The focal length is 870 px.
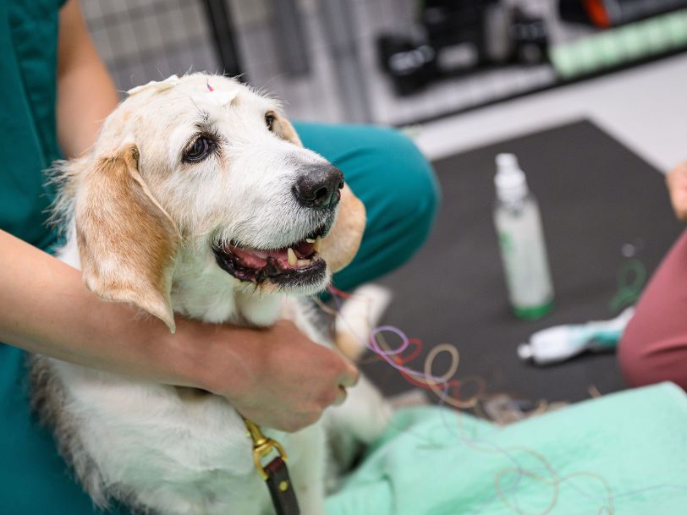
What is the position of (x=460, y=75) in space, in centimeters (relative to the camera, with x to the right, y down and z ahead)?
(44, -69, 329)

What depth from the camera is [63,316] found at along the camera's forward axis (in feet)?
3.06

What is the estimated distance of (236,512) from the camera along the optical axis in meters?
1.08

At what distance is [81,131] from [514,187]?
79cm

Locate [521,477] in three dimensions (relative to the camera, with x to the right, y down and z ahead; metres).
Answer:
(0.25, 0.31, 1.20)

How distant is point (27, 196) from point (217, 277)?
34 cm

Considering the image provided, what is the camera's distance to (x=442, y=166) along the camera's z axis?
106 inches

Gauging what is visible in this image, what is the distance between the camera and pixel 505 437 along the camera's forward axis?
4.15 ft

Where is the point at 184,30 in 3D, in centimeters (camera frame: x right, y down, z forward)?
(-66, -95, 370)

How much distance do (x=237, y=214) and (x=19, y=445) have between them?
41cm

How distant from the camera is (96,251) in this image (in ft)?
2.79

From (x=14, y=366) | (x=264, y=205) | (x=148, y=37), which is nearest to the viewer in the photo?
(x=264, y=205)

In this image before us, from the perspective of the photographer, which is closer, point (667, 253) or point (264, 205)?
point (264, 205)

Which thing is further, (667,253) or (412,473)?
(667,253)

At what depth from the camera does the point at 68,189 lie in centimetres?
100

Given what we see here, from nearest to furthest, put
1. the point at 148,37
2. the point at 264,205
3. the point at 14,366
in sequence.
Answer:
the point at 264,205
the point at 14,366
the point at 148,37

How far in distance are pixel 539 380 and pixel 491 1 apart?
211 centimetres

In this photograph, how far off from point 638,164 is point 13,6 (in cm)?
166

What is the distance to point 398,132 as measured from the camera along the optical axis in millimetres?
1496

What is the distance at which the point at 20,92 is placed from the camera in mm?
1150

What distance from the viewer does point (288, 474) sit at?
1020mm

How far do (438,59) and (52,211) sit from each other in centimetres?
235
